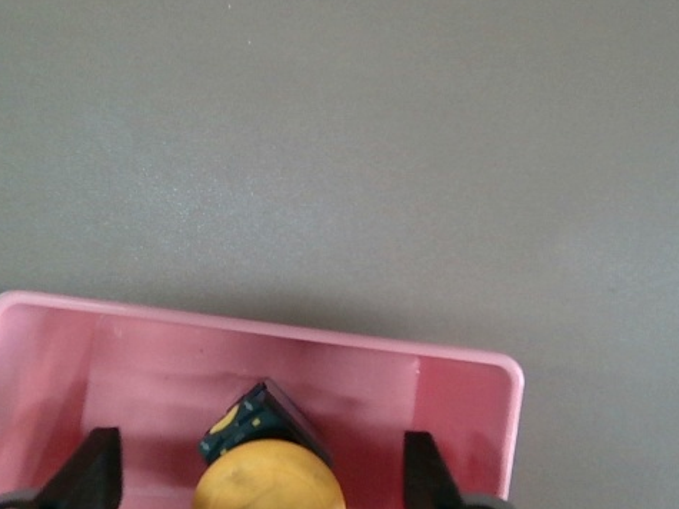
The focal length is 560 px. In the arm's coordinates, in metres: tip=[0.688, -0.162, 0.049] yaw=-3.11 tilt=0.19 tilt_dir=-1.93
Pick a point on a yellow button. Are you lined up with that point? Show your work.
Yellow button: at (266, 503)
Where the gripper would land: (267, 450)
Error right in the image ≈ -0.001 m
Error up in the image ≈ -0.004 m
Image right, in the arm's axes = (cos(yaw), sin(yaw)) = (cos(-3.11), sin(-3.11)) = (-1.000, -0.032)
Image up, in the arm's axes = (-sin(yaw), cos(yaw)) = (0.032, -1.000)
Move = error right * image right + error up * image up = -0.001 * (-1.000, -0.032) + (-0.004) * (0.032, -1.000) = (0.001, 0.004) m
New position = tip + move = (0.688, -0.162) + (0.001, 0.004) = (0.689, -0.158) m
Length of the move = sqrt(0.001^2 + 0.004^2) = 0.004 m
Lined up (within 0.02 m)? 0.004 < 0.02, so yes
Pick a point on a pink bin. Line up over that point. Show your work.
Pink bin: at (69, 365)
Where the gripper would land: (267, 450)
Error right in the image ≈ -0.068 m
Error up in the image ≈ 0.022 m
Image right, in the arm's axes = (cos(yaw), sin(yaw)) = (cos(-3.11), sin(-3.11)) = (-1.000, -0.032)
Image up, in the arm's axes = (-sin(yaw), cos(yaw)) = (0.032, -1.000)
Move = error right * image right + error up * image up = -0.068 * (-1.000, -0.032) + 0.022 * (0.032, -1.000) = (0.069, -0.020) m
New position = tip + move = (0.688, -0.162) + (0.069, -0.020) = (0.757, -0.182) m
Length of the move = sqrt(0.069^2 + (-0.020)^2) = 0.072 m
Lined up before moving (within 0.02 m)? 0.072 >= 0.02, so no
